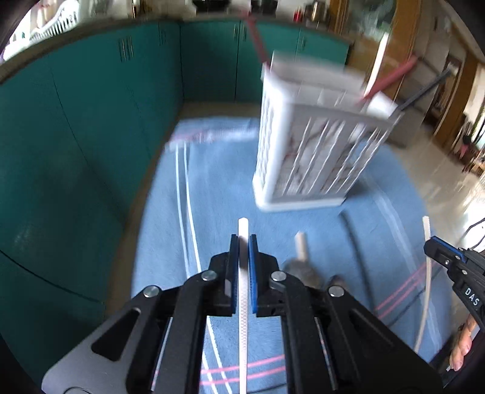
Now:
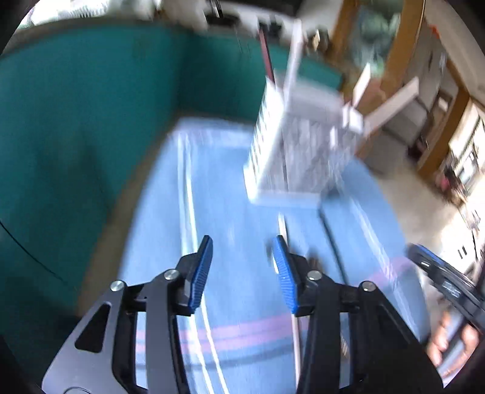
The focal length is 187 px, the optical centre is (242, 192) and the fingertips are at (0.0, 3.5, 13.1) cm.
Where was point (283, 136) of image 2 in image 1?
[291, 135]
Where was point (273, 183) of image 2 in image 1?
[283, 191]
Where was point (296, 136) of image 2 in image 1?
[309, 131]
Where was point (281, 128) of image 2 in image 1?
[286, 129]
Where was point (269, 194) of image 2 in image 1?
[281, 202]
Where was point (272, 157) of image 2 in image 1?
[279, 161]
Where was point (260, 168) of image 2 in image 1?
[265, 175]
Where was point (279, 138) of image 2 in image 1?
[285, 140]
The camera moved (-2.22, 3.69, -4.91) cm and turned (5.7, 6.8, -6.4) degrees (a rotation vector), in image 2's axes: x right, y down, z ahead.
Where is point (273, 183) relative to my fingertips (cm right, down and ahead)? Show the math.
Match in image 1: (283, 191)
Lens distortion: small
With the camera's turn undone = (283, 191) rotated by (-5.7, -6.8, 6.4) degrees = (259, 213)
Shift in y = 213 − 183 = 30 px
Pixels from centre = 213 − 192 = 21 px
Depth = (focal length × move down − pixels from centre × move ahead) ÷ shift = (187 × 3.69 − 21 × (-4.91)) ÷ 30 = (690.03 − (-103.11)) ÷ 30 = 793.14 ÷ 30 = 26.4 cm
Right of the camera = (x − centre x) × depth ÷ focal length = (273 − 242) × 26.4 ÷ 187 = 4.4 cm
Down from the camera = (y − centre y) × depth ÷ focal length = (183 − 192) × 26.4 ÷ 187 = -1.3 cm
From the fingertips = (right, down, depth) − fingertips = (4.4, -1.3, 26.4) − (0.0, 3.5, 13.1) = (4.4, -4.8, 13.3) cm
Between the fingers? no
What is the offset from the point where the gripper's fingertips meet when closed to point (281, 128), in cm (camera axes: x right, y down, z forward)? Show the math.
Match in image 1: (286, 129)
Lens distortion: small
With the camera's turn undone = (286, 129) rotated by (-5.7, -6.8, 6.4) degrees = (268, 154)
Shift in y = 154 − 128 = 26 px
Pixels from centre = 154 − 192 = -38 px
Depth = (focal length × move down − pixels from centre × move ahead) ÷ shift = (187 × 3.69 − (-38) × (-4.91)) ÷ 26 = (690.03 − 186.58) ÷ 26 = 503.45 ÷ 26 = 19.4 cm
Right of the camera ≈ 4.2 cm
Down from the camera ≈ -7.0 cm
From the fingertips = (right, down, depth) − fingertips = (4.2, -7.0, 19.4) − (0.0, 3.5, 13.1) = (4.2, -10.5, 6.3) cm
Between the fingers? no
